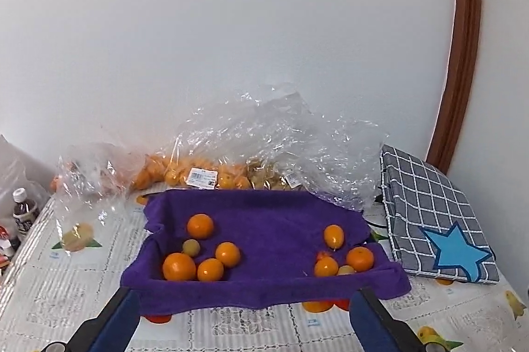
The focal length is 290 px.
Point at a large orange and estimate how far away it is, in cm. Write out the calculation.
Location: (178, 268)
Edge pixels: (162, 267), (195, 267)
Apparent size = 195 - 162 = 33 px
Physical size ≈ 4.2 cm
Depth = focal length · physical size / apparent size = 290 · 4.2 / 33 = 36.9 cm
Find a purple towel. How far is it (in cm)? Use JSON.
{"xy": [276, 228], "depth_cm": 46.8}
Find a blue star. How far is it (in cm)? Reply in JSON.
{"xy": [454, 251], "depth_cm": 41.2}
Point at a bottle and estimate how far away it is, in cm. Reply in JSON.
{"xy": [26, 210], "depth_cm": 45.1}
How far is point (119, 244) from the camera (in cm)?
41.1
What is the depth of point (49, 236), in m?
0.401
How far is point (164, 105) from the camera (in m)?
0.566
